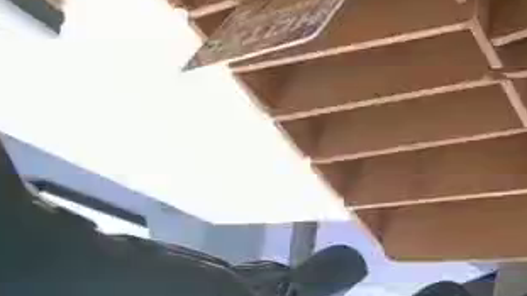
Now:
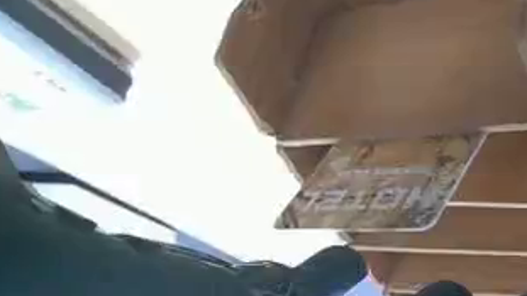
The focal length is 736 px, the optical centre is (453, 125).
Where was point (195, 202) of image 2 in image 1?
[152, 157]
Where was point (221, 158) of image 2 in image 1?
[167, 100]
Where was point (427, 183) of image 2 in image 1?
[315, 8]
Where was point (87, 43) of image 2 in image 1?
out of view
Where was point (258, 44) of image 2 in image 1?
out of view
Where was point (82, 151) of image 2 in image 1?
[31, 111]
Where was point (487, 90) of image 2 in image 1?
out of view
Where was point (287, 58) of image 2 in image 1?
out of view
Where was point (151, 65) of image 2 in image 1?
out of view
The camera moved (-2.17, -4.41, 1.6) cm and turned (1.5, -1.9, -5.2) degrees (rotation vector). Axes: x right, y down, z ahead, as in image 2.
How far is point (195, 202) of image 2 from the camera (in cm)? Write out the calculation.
Same point in image 1: (152, 157)
Lens distortion: small
Without the rotation = (152, 157) rotated by (-1.5, 1.9, 5.2) degrees = (177, 150)
Disparity in y = 150 − 202 = -52 px
Pixels from centre = 150 − 125 = 25 px
Depth = (focal length × move down − pixels from centre × move ahead) ÷ disparity = (736 × (-4.41) − 25 × 1.6) ÷ (-52) = (-3245.76 − 40) ÷ (-52) = -3285.76 ÷ (-52) = 63.2 cm
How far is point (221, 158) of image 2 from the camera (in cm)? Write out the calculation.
Same point in image 1: (167, 100)
Lens distortion: small
Without the rotation = (167, 100) rotated by (-1.5, 1.9, 5.2) degrees = (197, 95)
Disparity in y = 95 − 158 = -63 px
Pixels from centre = 95 − 125 = -30 px
Depth = (focal length × move down − pixels from centre × move ahead) ÷ disparity = (736 × (-4.41) − (-30) × 1.6) ÷ (-63) = (-3245.76 − (-48)) ÷ (-63) = -3197.76 ÷ (-63) = 50.8 cm
